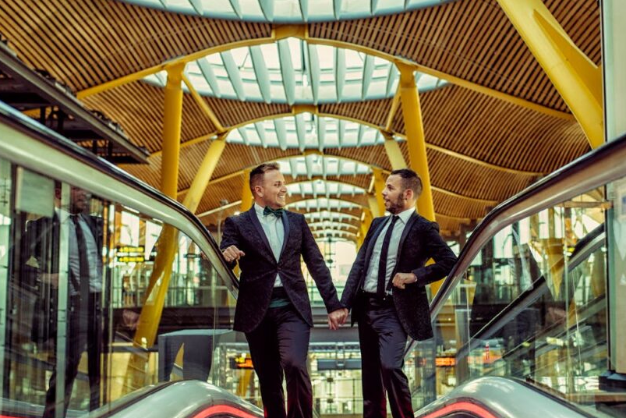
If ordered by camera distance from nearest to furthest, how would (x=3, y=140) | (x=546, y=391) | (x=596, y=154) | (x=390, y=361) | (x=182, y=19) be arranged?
(x=3, y=140), (x=596, y=154), (x=546, y=391), (x=390, y=361), (x=182, y=19)

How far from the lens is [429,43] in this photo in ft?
63.5

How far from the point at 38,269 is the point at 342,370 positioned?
1117 inches

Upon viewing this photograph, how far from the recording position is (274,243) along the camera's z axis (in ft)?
14.0

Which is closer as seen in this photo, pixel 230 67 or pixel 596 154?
pixel 596 154

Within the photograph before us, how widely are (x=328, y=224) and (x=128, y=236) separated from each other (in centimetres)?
5879

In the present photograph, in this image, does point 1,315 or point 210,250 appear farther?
point 210,250

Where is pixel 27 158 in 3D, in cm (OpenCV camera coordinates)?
(-79, -14, 214)

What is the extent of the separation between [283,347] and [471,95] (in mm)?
21108

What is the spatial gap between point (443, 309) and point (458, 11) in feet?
45.2

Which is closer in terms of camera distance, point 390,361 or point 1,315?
point 1,315

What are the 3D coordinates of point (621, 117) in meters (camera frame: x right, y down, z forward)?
(2.01, -0.60, 4.89)

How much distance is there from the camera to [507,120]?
2487 cm

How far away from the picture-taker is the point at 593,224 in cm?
272

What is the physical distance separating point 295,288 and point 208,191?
109 feet

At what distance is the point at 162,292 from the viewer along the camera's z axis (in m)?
3.88

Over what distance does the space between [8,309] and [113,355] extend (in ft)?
2.32

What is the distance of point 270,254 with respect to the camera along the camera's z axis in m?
4.17

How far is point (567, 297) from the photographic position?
2.94 meters

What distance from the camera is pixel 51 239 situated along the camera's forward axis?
2.43m

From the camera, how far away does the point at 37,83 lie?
1216 cm

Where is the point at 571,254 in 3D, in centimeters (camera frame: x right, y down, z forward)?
(102, 18, 295)

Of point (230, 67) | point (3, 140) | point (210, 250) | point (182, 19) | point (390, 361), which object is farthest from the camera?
point (230, 67)
